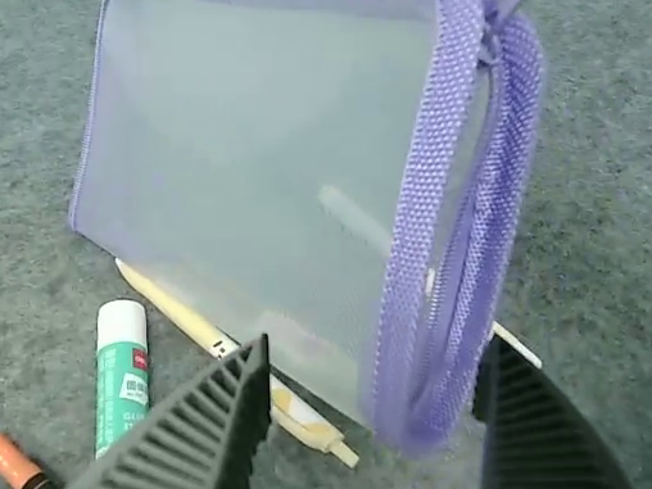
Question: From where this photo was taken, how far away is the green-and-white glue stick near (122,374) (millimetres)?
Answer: 221 millimetres

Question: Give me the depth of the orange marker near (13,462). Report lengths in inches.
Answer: 8.0 inches

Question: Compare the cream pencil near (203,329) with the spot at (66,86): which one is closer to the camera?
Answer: the cream pencil near (203,329)

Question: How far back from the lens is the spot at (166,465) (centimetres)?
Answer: 8.6 centimetres

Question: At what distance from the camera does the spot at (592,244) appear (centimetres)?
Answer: 33.1 centimetres

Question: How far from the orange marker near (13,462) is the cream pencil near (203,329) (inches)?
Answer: 3.4 inches

